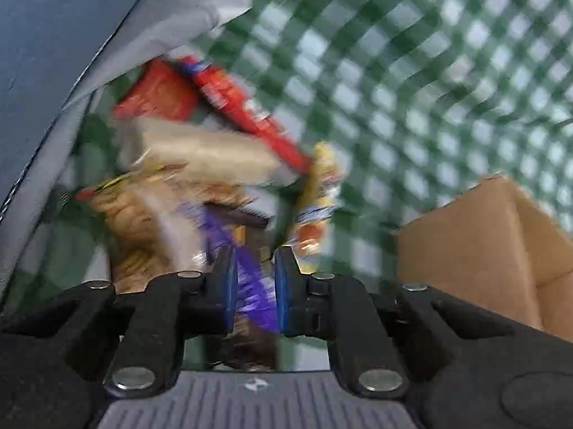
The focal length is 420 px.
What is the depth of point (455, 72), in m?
0.538
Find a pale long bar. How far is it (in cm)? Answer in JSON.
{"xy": [203, 153], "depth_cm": 28.2}
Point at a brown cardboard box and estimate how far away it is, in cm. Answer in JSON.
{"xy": [496, 258], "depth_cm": 29.3}
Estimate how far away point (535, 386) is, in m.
0.050
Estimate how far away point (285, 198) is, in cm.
35.3
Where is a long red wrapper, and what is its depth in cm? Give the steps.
Pixel: (242, 111)
Endpoints: (187, 55), (304, 173)
Size in pixels = √((304 - 187)² + (173 - 55)²) = 166 px
True size ≈ 14.3 cm
Depth = focal length · true size / size in pixels = 420 · 14.3 / 166 = 36.2 cm
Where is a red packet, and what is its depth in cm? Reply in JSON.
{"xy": [157, 100], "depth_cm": 31.0}
